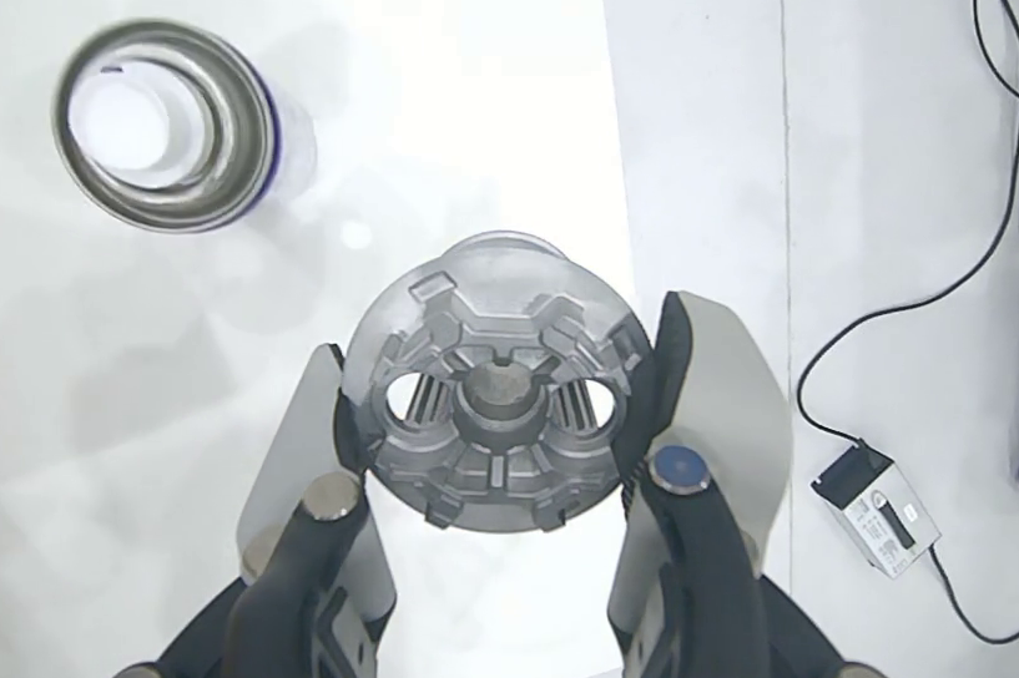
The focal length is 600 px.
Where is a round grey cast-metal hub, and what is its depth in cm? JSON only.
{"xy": [499, 335], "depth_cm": 10.3}
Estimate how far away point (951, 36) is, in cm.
89.4
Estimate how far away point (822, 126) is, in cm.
88.4
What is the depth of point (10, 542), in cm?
23.6
